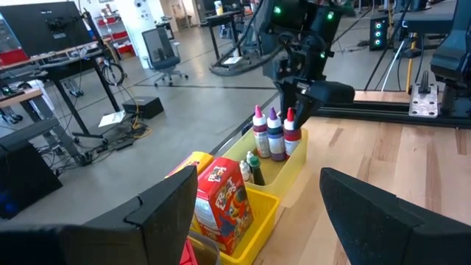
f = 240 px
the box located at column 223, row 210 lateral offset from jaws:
Left 30 mm.
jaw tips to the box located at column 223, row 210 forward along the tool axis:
167 mm.
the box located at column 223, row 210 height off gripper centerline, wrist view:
Down 148 mm.
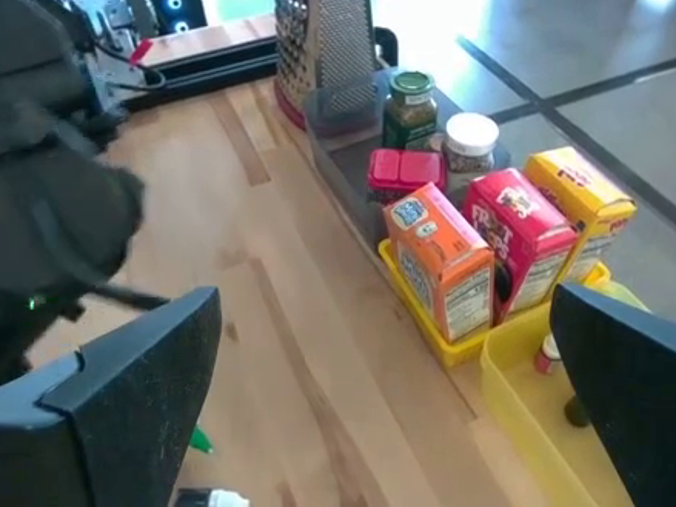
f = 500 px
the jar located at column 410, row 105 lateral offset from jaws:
Right 45 mm.
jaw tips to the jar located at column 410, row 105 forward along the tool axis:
390 mm.
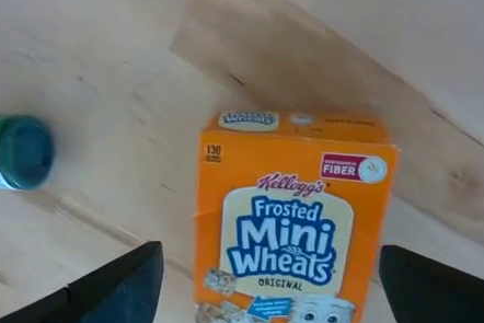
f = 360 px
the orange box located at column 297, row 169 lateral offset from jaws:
Right 10 mm.
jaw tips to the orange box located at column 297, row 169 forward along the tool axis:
28 mm.
